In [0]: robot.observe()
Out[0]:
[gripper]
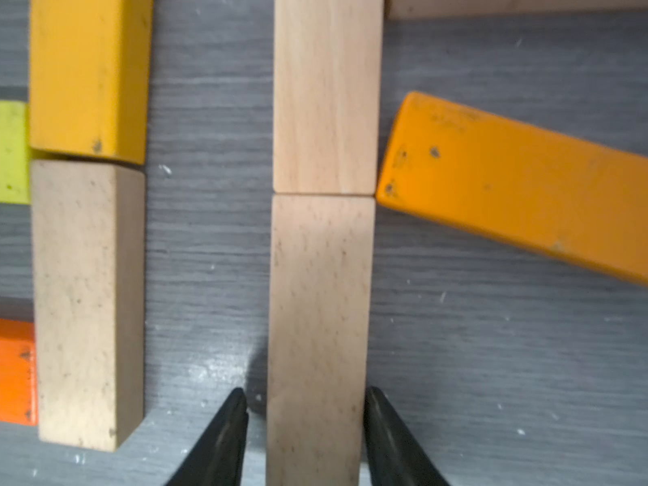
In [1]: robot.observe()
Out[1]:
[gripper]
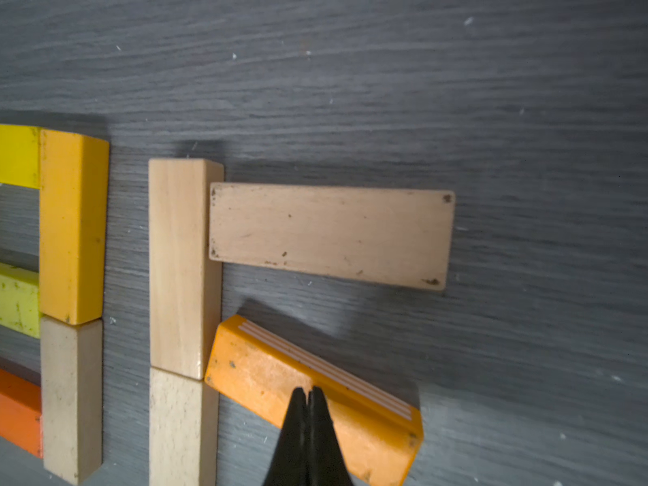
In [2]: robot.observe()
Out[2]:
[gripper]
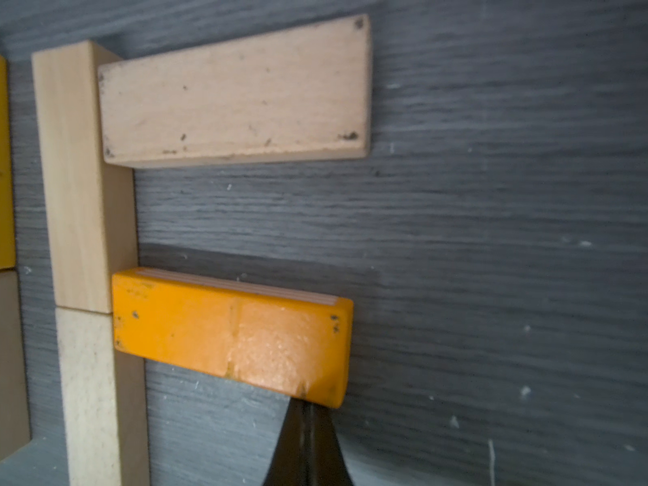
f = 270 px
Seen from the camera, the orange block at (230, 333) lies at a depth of 0.086 m.
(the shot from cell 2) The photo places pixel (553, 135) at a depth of 0.072 m.
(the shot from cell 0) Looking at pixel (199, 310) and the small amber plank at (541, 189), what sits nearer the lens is the small amber plank at (541, 189).
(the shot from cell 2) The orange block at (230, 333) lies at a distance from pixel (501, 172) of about 0.091 m.
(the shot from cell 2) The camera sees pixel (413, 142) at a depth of 0.079 m.
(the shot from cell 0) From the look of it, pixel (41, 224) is 0.082 m from the camera.
